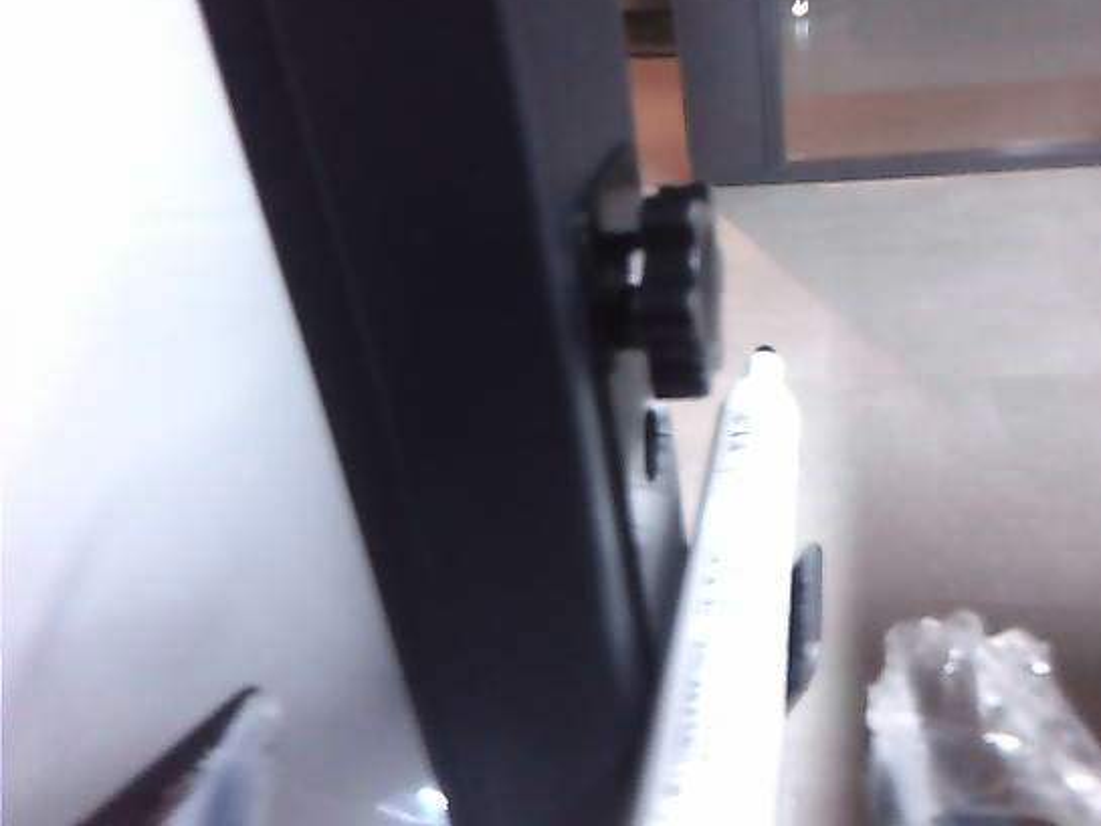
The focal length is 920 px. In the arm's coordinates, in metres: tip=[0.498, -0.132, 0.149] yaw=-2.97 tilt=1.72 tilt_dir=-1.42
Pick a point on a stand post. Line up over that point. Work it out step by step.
Stand post: at (467, 362)
Where the gripper would land: (572, 695)
Error right in the picture ≈ -0.006 m
Error up in the picture ≈ 0.007 m
Picture right, in the arm's axes = (cos(yaw), sin(yaw)) = (cos(-2.97), sin(-2.97)) = (-0.985, -0.171)
Picture up, in the arm's axes = (-sin(yaw), cos(yaw)) = (0.171, -0.985)
Move = error right × picture right + error up × picture up = -0.006 × (-0.985, -0.171) + 0.007 × (0.171, -0.985) = (0.007, -0.006) m
New position = tip + move = (0.498, -0.132) + (0.007, -0.006) = (0.505, -0.138) m
Length of the move = √(0.007² + (-0.006)²) = 0.009 m
Lined up before the move (within 0.02 m)? 0.009 < 0.02, so yes
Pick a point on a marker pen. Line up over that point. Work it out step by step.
Marker pen: at (732, 584)
Where the gripper would land: (572, 695)
Error right in the picture ≈ 0.017 m
Error up in the picture ≈ 0.023 m
Picture right, in the arm's axes = (cos(yaw), sin(yaw)) = (cos(-2.97), sin(-2.97)) = (-0.985, -0.171)
Picture up, in the arm's axes = (-sin(yaw), cos(yaw)) = (0.171, -0.985)
Move = error right × picture right + error up × picture up = 0.017 × (-0.985, -0.171) + 0.023 × (0.171, -0.985) = (-0.013, -0.026) m
New position = tip + move = (0.498, -0.132) + (-0.013, -0.026) = (0.485, -0.158) m
Length of the move = √((-0.013)² + (-0.026)²) = 0.029 m
Lined up before the move (within 0.02 m)? 0.029 ≥ 0.02, so no
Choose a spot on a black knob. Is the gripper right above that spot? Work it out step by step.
Black knob: at (659, 285)
Where the gripper would land: (572, 695)
Error right in the picture ≈ 0.013 m
Error up in the picture ≈ 0.013 m
Picture right, in the arm's axes = (cos(yaw), sin(yaw)) = (cos(-2.97), sin(-2.97)) = (-0.985, -0.171)
Picture up, in the arm's axes = (-sin(yaw), cos(yaw)) = (0.171, -0.985)
Move = error right × picture right + error up × picture up = 0.013 × (-0.985, -0.171) + 0.013 × (0.171, -0.985) = (-0.011, -0.015) m
New position = tip + move = (0.498, -0.132) + (-0.011, -0.015) = (0.487, -0.147) m
Length of the move = √((-0.011)² + (-0.015)²) = 0.019 m
Lined up (within 0.02 m)? 0.019 < 0.02, so yes
